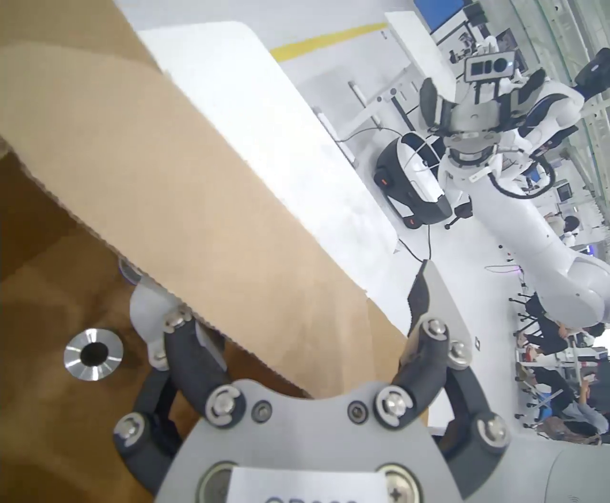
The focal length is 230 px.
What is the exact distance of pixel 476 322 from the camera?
2335 mm

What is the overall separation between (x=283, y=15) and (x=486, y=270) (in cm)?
346.1

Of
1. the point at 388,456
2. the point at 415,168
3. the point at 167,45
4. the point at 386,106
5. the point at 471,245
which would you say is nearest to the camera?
the point at 388,456

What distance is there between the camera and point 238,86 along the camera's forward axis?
14.94 inches

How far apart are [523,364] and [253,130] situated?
4.430m

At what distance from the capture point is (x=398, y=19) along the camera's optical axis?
1037 mm

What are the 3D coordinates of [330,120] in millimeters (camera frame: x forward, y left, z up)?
(1593, -136, 930)

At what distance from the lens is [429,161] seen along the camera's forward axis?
1.637m

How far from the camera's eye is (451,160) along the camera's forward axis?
1.229 feet

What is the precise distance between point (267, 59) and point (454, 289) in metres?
2.418

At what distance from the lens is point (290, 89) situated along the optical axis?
46.4cm

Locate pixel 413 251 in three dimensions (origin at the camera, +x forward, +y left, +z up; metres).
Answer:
(1.891, -0.856, 0.000)

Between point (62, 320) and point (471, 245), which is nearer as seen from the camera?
point (62, 320)

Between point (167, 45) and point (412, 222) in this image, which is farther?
point (412, 222)

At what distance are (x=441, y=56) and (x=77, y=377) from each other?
7.304 feet

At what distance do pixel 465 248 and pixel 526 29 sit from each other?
6.504m

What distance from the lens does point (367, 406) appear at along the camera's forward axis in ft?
0.185

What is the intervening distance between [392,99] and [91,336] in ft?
9.706

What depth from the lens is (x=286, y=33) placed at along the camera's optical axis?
153.6 cm

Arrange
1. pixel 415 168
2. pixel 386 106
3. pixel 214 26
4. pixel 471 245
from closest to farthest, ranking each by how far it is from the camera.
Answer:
pixel 214 26
pixel 415 168
pixel 386 106
pixel 471 245

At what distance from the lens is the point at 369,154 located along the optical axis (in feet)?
5.913

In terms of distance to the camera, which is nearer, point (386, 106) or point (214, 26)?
point (214, 26)

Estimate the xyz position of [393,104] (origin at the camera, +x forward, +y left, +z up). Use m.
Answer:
(2.359, -0.868, 1.558)
